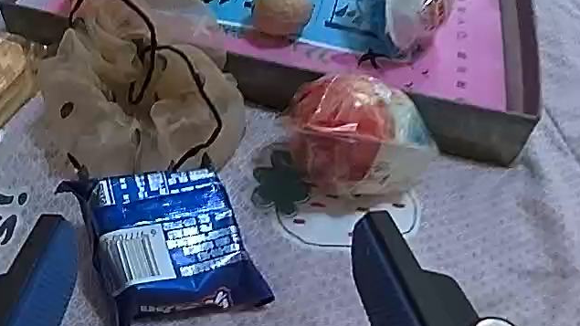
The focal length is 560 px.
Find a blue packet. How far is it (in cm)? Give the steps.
Pixel: (165, 233)
Opposite edges: (95, 269), (235, 217)
Size in pixels = sqrt((235 - 95)^2 + (269 - 217)^2) = 149 px
Real size: about 5.5 cm
Distance = focal length * real size / size in pixels = 560 * 5.5 / 149 = 20.7 cm
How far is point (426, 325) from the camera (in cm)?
7.9
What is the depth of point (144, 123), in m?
0.25
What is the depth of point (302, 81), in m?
0.27
